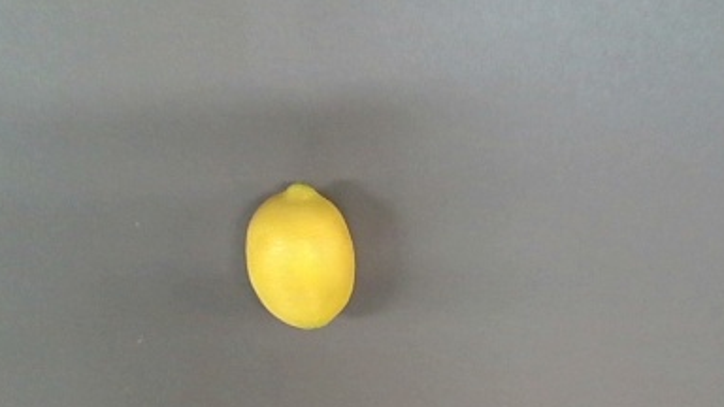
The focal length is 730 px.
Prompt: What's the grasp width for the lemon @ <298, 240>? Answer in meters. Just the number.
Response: 0.066

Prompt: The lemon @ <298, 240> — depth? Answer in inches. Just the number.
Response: 16.8

